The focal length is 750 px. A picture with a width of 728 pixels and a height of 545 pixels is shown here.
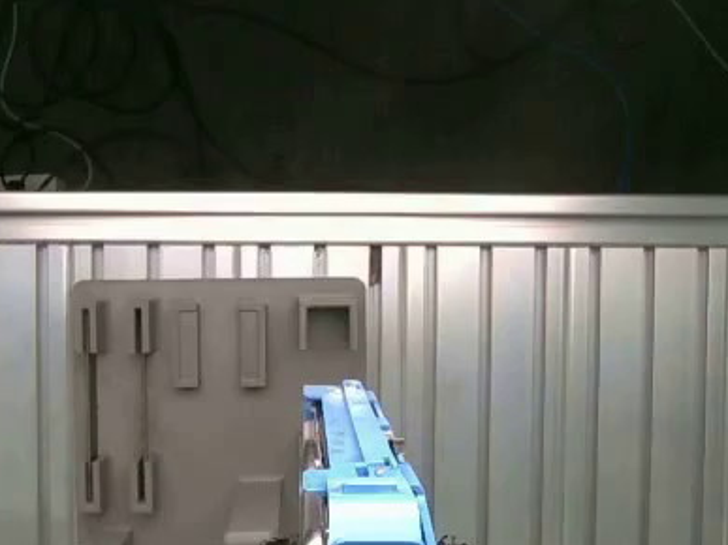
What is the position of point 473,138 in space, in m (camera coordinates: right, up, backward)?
(0.197, 0.244, -1.376)

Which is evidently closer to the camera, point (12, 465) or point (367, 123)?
point (12, 465)

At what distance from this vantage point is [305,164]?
53.14 inches

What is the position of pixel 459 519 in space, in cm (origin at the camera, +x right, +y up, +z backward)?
(6.9, -17.9, -53.9)

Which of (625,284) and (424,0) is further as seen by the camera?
(424,0)

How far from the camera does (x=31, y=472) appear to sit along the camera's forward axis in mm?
514

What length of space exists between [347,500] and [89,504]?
0.41 metres

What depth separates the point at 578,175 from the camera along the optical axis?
1.40 metres

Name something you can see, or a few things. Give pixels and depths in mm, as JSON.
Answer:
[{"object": "disk", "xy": [362, 536], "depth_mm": 136}, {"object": "grey fixture board", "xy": [222, 433], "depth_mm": 516}]

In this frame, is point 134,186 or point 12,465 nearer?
point 12,465

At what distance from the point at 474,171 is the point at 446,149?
0.216 feet

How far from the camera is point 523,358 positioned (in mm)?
544

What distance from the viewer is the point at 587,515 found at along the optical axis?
1.793 ft

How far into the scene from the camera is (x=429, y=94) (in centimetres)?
136.8

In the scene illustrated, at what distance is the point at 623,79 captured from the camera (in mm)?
1400

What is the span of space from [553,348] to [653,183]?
974 mm

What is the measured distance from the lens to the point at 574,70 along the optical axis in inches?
54.76

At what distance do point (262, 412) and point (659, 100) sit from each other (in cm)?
115.6
